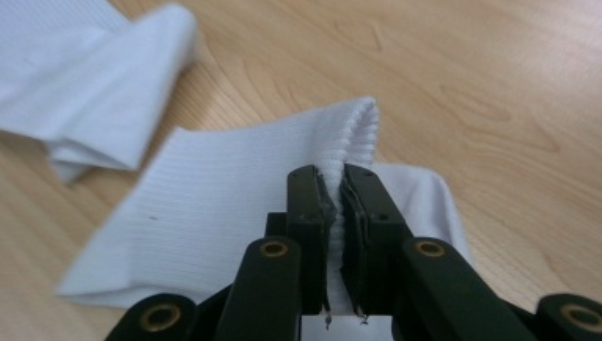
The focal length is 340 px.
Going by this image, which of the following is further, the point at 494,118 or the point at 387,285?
the point at 494,118

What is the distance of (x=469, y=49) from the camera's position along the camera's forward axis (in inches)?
7.27

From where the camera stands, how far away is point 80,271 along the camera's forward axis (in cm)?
14.7

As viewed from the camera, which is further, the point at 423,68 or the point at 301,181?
the point at 423,68

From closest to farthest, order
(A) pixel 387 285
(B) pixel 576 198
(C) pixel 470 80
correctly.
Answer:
(A) pixel 387 285, (B) pixel 576 198, (C) pixel 470 80

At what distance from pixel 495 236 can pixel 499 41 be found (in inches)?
4.26

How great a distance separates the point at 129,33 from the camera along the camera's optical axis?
16.4cm

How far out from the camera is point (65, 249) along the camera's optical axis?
156 mm

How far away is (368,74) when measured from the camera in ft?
0.60

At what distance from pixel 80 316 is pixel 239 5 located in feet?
0.60

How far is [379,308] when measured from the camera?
78 millimetres

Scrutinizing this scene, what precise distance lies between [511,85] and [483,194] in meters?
0.06

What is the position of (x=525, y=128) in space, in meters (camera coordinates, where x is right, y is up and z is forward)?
(0.110, 0.021, 0.166)

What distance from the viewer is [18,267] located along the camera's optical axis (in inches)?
6.08

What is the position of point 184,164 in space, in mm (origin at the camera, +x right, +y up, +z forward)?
(-56, 3, 163)

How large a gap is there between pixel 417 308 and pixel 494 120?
139mm

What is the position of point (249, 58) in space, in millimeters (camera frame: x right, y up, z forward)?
(-29, 62, 190)

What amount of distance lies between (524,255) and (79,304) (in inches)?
7.57

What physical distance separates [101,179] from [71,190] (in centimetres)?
1.5

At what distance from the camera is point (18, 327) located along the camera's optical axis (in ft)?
0.48

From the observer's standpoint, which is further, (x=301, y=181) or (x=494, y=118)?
(x=494, y=118)

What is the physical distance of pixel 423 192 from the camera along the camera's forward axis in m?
0.15

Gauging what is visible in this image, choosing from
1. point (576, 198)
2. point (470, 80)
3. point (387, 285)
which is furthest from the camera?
point (470, 80)
